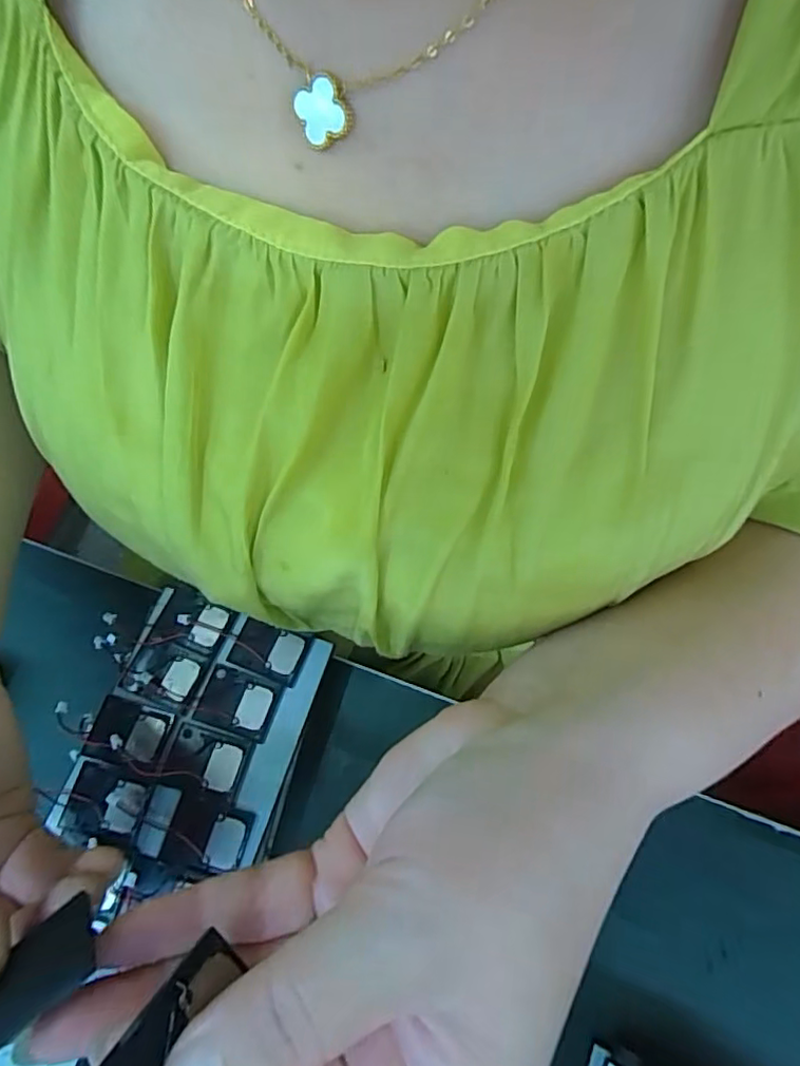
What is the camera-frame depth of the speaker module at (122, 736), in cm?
24.1
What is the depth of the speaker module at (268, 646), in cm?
26.0
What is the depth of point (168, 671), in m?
0.251
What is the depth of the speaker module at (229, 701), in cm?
25.2
